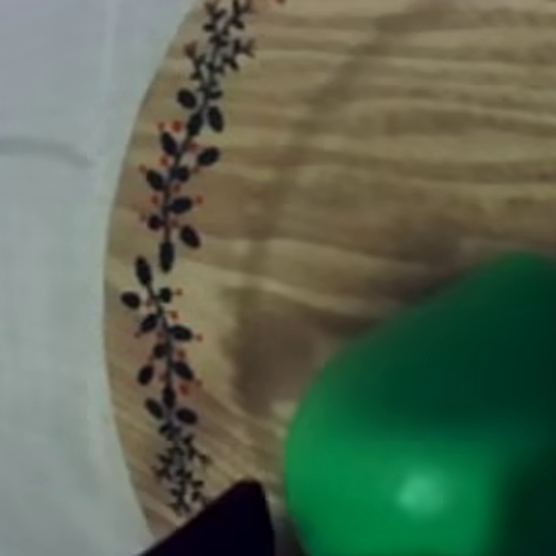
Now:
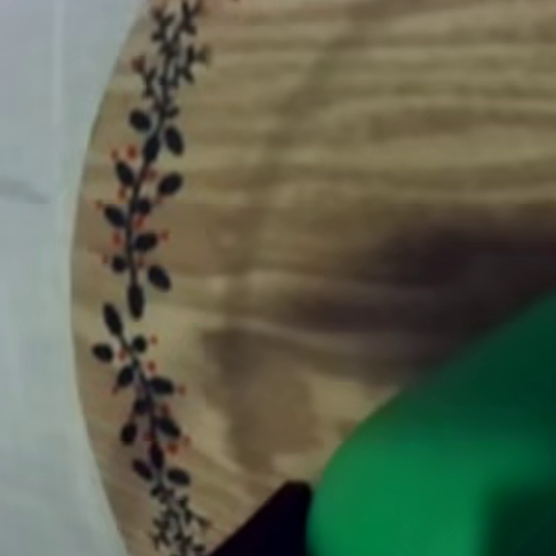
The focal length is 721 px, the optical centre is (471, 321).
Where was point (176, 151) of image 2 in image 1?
[217, 128]
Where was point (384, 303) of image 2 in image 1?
[383, 272]
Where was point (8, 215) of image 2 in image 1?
[50, 173]
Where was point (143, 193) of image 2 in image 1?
[183, 162]
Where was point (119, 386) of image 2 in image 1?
[142, 331]
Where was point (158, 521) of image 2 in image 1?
[163, 457]
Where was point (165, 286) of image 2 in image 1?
[195, 245]
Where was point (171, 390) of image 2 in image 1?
[189, 337]
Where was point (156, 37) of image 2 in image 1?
[208, 28]
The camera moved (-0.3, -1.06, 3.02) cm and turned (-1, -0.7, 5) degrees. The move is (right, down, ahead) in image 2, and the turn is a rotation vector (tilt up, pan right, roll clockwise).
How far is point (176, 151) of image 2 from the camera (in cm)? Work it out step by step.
In image 1: (217, 128)
Lens distortion: too large to triangulate
Depth ≈ 17.3 cm
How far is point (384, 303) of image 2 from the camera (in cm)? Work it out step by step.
In image 1: (383, 272)
Lens distortion: small
With the camera's turn undone = (383, 272) rotated by (1, 0.7, -5) degrees = (387, 267)
Disparity in y = 267 - 303 = -36 px
Pixels from centre = 267 - 321 = -54 px
Depth = (focal length * move down - pixels from centre * move ahead) / disparity = (721 * (-1.06) - (-54) * 3.02) / (-36) = (-764.26 - (-163.08)) / (-36) = -601.18 / (-36) = 16.7 cm
